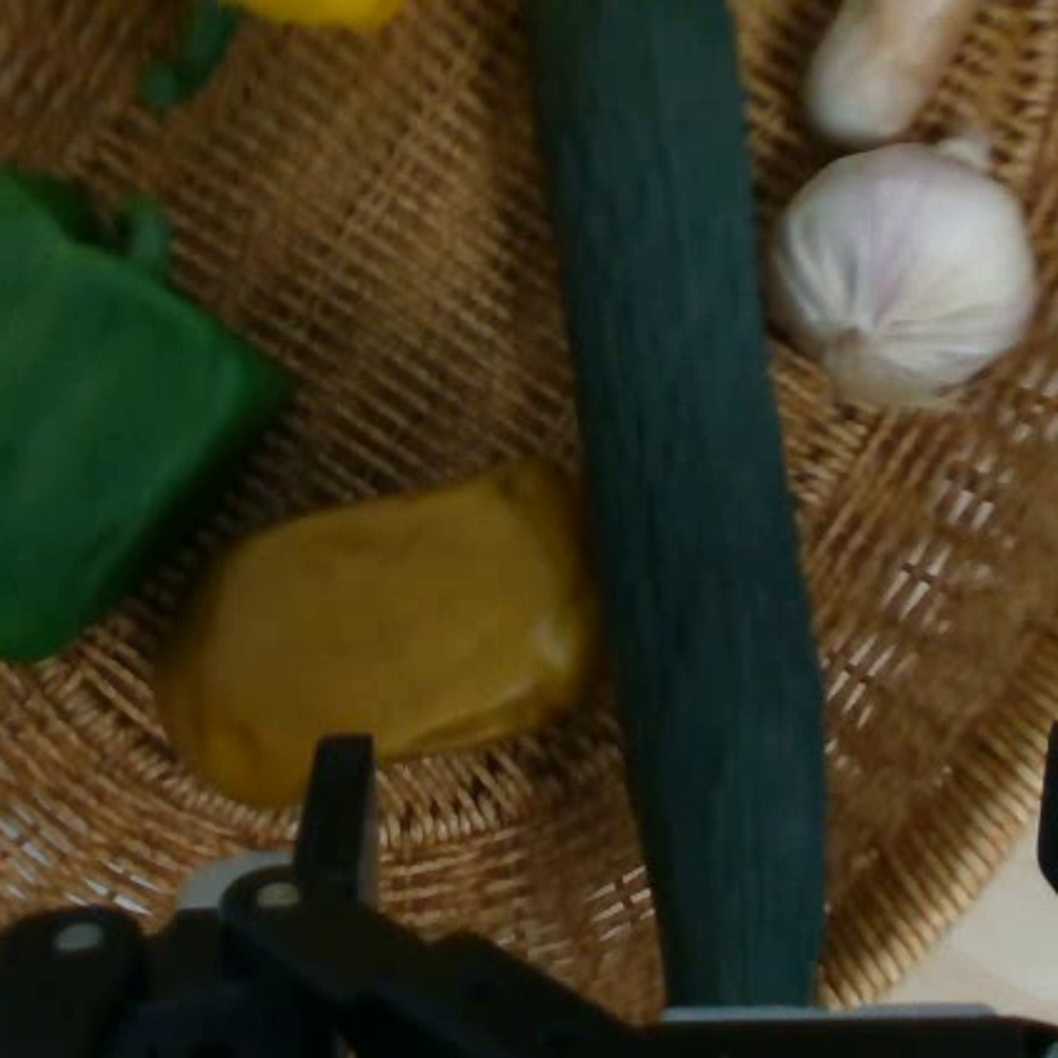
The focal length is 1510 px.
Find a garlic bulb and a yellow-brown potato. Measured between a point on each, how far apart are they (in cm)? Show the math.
Garlic bulb: pixel (899, 266), depth ≈ 28.1 cm
Yellow-brown potato: pixel (386, 626), depth ≈ 27.8 cm
Gap across the image ≈ 11.6 cm
Depth gap = 28.1 - 27.8 = 0.3 cm
Total distance = √(gap across the image² + depth gap²) = √(11.6² + 0.3²) = 11.6 cm
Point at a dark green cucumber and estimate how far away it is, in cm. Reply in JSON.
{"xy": [684, 501], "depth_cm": 26.1}
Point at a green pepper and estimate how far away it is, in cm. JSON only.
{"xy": [21, 451], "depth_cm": 26.4}
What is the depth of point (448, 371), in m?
0.327
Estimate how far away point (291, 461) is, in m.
0.328
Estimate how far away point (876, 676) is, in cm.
30.1
